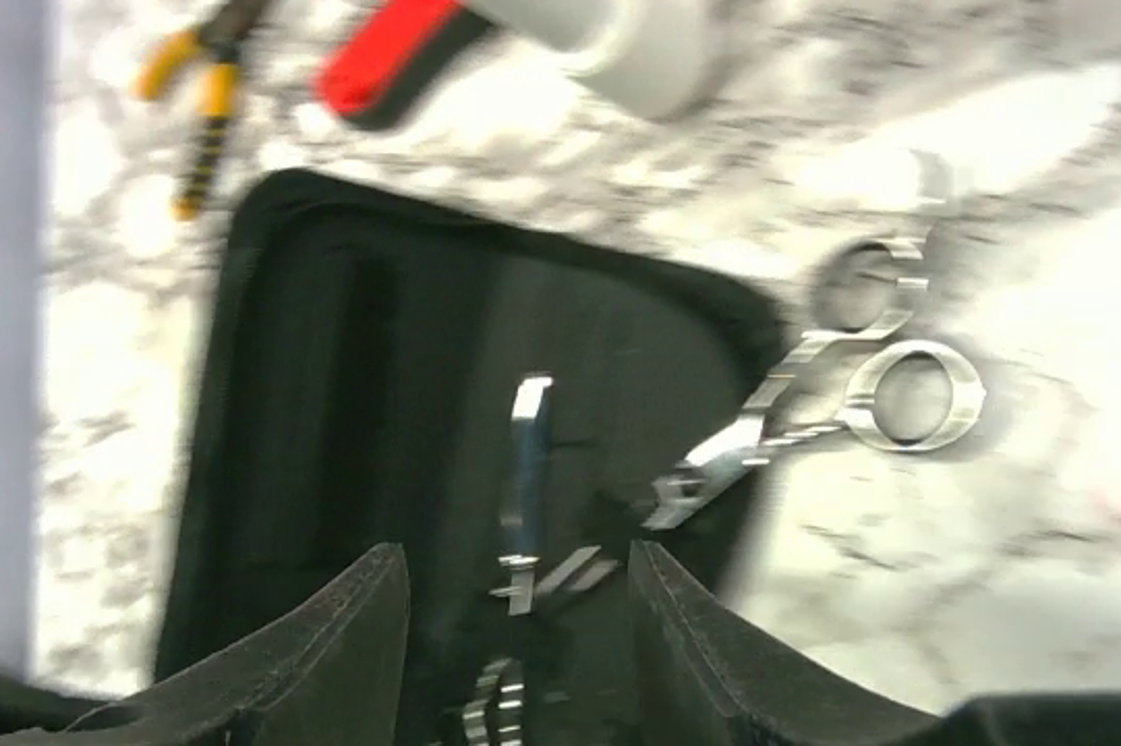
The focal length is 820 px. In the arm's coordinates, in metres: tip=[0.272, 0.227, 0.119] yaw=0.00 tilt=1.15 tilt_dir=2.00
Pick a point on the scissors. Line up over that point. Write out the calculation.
Scissors: at (753, 442)
Going straight down, the gripper lands at: (776, 555)
Error right in the picture: about -0.002 m
Error up in the picture: about 0.030 m
Picture right, in the arm's axes = (cos(yaw), sin(yaw)) = (cos(0.00), sin(0.00)) = (1.000, 0.000)
Picture up, in the arm's axes = (-sin(yaw), cos(yaw)) = (0.000, 1.000)
Move = error right * picture right + error up * picture up = -0.002 * (1.000, 0.000) + 0.030 * (0.000, 1.000) = (-0.002, 0.030) m
Goal = tip + move = (0.272, 0.227) + (-0.002, 0.030) = (0.270, 0.257) m
Distance to move = sqrt((-0.002)^2 + 0.030^2) = 0.030 m
Lined up to begin with (within 0.02 m)? 0.030 >= 0.02, so no
